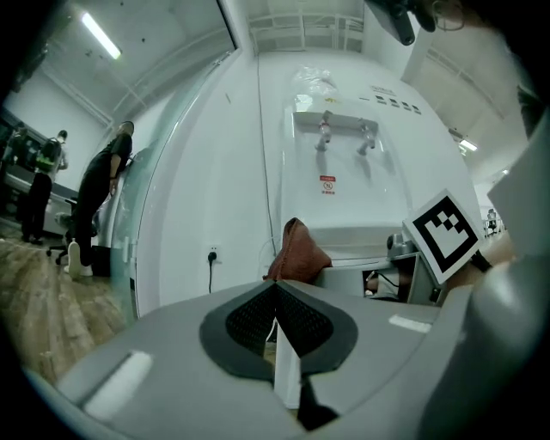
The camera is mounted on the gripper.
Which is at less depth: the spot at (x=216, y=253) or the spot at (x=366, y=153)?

the spot at (x=366, y=153)

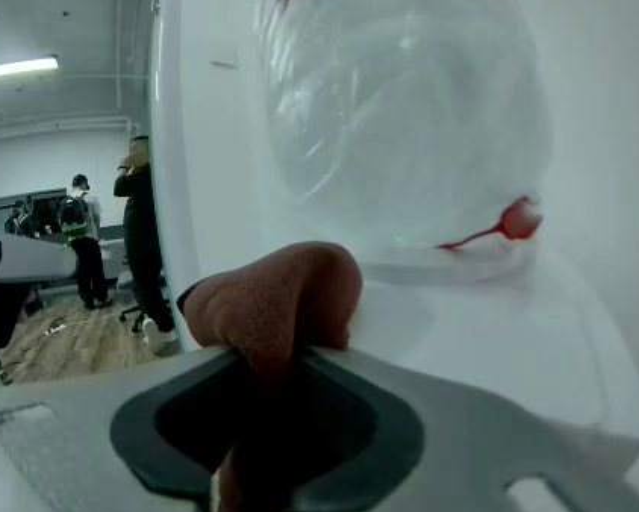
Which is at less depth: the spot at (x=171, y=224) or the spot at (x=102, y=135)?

the spot at (x=171, y=224)

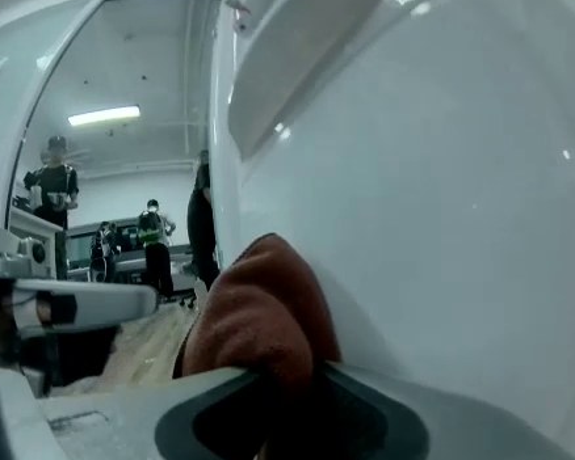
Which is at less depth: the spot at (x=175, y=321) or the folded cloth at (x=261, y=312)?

the folded cloth at (x=261, y=312)

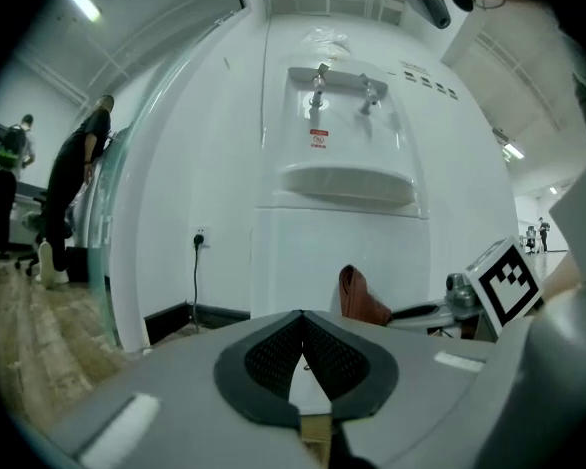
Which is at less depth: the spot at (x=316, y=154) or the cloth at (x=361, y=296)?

the cloth at (x=361, y=296)

